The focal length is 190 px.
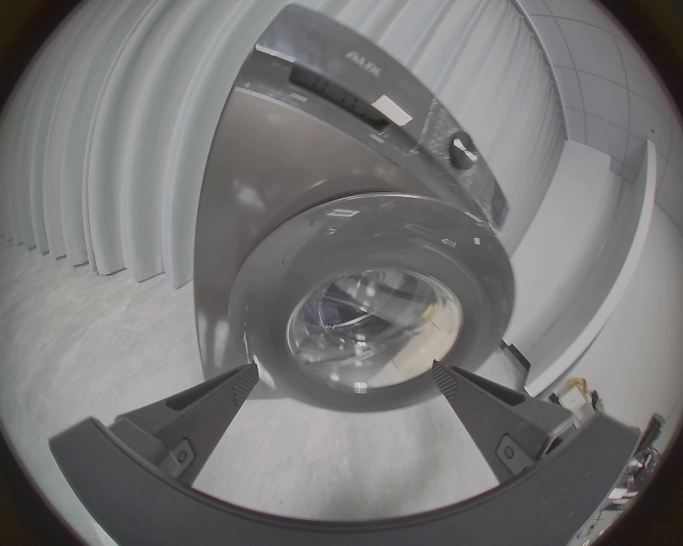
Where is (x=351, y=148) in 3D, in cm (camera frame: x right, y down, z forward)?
(1.3, -14.2, 18.7)

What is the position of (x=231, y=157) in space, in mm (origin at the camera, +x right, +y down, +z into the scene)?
(-112, -119, 155)

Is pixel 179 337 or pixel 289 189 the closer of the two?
pixel 289 189

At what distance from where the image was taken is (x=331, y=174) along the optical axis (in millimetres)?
200

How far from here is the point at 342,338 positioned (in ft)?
1.583

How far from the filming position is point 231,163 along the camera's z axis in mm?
159

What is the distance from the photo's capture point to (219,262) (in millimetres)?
218

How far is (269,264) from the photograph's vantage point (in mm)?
214

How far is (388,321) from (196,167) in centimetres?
81.3

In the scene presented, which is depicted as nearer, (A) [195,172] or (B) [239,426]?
(B) [239,426]

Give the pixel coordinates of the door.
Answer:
(371, 299)

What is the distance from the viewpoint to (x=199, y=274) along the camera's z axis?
0.217 metres

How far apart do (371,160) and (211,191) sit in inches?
7.41

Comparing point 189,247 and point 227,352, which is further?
point 189,247

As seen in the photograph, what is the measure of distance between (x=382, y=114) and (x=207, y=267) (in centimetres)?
28.7

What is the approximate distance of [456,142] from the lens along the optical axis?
20.3 cm

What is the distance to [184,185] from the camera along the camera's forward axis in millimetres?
494

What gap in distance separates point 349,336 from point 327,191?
0.393 meters
